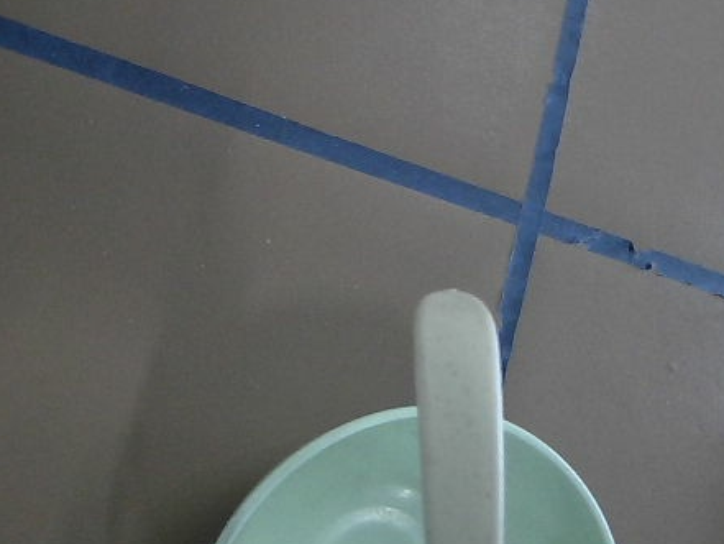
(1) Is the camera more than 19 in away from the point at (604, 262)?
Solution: No
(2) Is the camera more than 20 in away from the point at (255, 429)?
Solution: No
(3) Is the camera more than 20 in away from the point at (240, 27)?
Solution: No
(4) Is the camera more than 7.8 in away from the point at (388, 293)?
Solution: Yes
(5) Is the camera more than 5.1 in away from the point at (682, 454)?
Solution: Yes
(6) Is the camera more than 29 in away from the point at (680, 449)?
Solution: No
